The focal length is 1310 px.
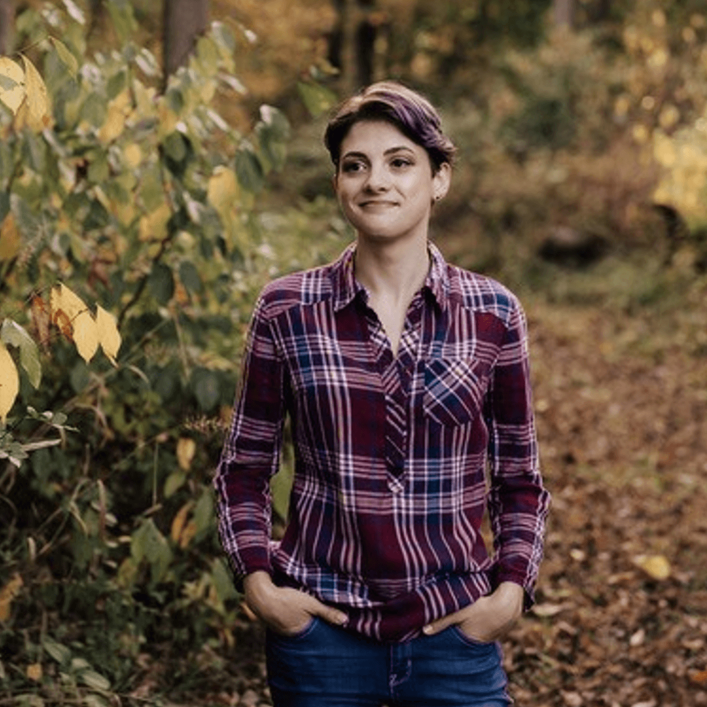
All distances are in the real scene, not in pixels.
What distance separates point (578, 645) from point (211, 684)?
152 centimetres

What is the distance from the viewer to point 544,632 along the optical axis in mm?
5164

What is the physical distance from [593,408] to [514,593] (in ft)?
21.4

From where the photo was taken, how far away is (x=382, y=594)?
7.93 feet

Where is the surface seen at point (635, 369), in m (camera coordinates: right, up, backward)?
(2.13, -0.12, -9.94)

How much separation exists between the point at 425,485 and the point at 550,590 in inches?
133

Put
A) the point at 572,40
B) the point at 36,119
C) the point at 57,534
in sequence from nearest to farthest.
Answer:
the point at 36,119 < the point at 57,534 < the point at 572,40

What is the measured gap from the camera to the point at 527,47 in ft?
73.8

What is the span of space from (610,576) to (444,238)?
8.47 metres

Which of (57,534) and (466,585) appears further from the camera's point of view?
(57,534)

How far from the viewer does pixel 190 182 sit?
411 centimetres

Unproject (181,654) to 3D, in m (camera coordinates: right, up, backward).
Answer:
(-0.59, -1.03, -4.48)

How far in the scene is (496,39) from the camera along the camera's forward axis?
75.6 feet

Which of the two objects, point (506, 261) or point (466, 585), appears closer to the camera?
point (466, 585)

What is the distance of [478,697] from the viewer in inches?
96.2

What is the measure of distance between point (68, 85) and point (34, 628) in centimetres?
159

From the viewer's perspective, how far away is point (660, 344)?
10.4m

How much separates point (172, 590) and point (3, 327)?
2483 mm

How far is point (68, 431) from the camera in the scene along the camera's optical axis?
14.7 ft

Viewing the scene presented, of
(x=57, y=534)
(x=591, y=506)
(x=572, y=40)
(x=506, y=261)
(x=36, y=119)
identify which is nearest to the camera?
(x=36, y=119)

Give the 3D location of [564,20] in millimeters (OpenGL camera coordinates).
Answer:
(3052, 4832, -19031)

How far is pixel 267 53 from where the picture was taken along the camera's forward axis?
54.0ft
